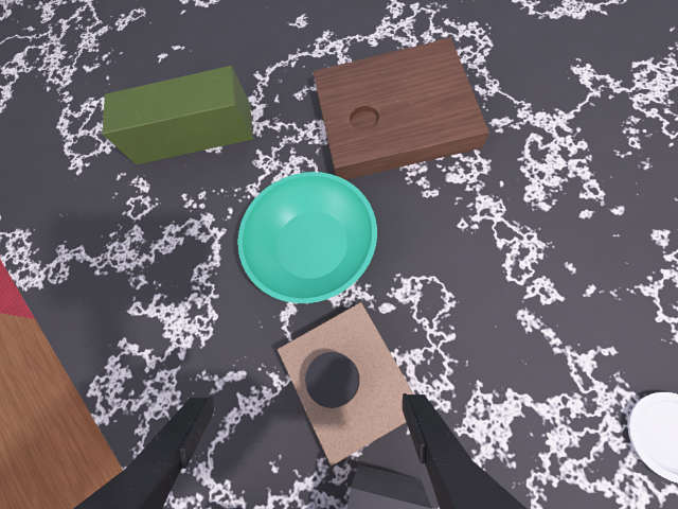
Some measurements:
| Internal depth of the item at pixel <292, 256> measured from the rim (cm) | 2 |
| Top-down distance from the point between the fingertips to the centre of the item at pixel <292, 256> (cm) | 12 |
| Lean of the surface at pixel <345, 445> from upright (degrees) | 90 |
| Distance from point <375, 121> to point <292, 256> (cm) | 13 |
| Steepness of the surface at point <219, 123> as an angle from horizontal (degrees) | 90 |
